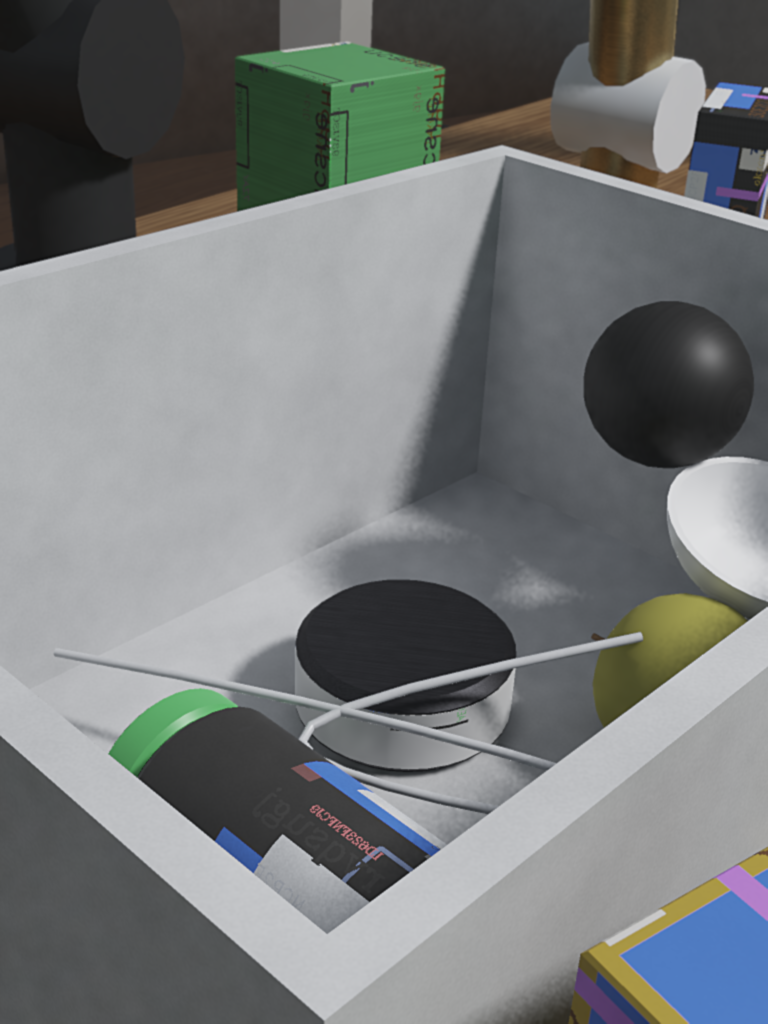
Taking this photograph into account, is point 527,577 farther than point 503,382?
No

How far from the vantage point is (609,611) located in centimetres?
58.7

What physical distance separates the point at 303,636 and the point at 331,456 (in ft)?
0.405

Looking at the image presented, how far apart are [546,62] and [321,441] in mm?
4113

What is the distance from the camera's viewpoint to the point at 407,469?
2.129ft

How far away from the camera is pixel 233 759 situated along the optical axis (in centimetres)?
39.5

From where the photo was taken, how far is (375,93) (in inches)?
24.00

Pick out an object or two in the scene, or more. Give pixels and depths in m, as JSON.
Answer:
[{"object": "can", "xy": [397, 653], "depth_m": 0.495}]

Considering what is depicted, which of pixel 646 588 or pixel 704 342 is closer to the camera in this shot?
pixel 704 342

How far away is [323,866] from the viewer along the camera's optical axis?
1.189 feet

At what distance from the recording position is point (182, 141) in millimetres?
3708

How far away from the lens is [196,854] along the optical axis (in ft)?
0.731

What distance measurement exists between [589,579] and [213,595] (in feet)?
0.566

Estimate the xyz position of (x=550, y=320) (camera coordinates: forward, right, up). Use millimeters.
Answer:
(625, 79, 91)

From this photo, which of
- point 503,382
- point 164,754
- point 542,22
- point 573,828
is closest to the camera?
point 573,828

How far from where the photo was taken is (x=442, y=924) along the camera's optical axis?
21.2 cm

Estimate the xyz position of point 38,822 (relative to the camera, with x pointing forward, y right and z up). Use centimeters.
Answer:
(24.8, -6.5, -5.8)

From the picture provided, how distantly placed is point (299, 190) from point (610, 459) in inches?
7.72
